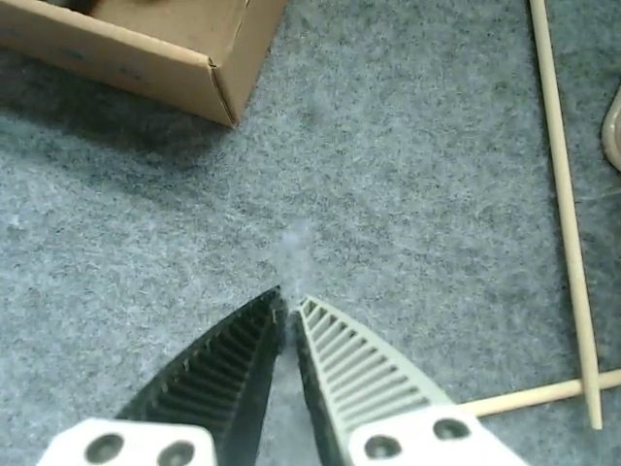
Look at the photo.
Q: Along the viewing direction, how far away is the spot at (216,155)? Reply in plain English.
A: It's 18.8 cm away.
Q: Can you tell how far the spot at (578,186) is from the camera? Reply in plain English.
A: I'd say 18.7 cm.
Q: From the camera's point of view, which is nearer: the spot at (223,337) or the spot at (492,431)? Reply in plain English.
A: It's the spot at (223,337).
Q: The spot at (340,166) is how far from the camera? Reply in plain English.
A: 18.7 cm.
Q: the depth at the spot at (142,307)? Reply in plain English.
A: It's 17.9 cm away.
